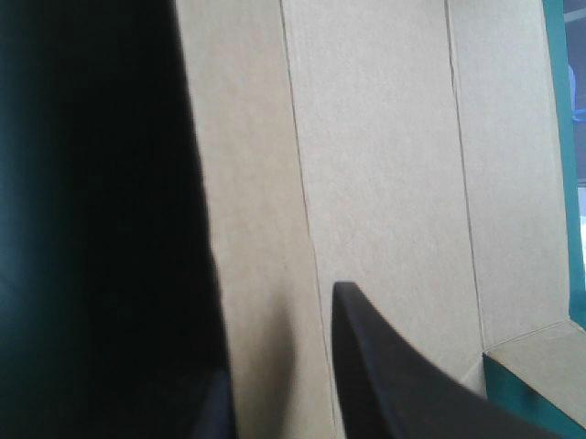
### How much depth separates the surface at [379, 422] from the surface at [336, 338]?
~4.1cm

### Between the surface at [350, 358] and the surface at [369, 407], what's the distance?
~1.8cm

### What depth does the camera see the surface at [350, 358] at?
~9.2cm

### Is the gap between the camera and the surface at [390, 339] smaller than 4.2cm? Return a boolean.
false

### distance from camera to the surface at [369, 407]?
~7.4cm

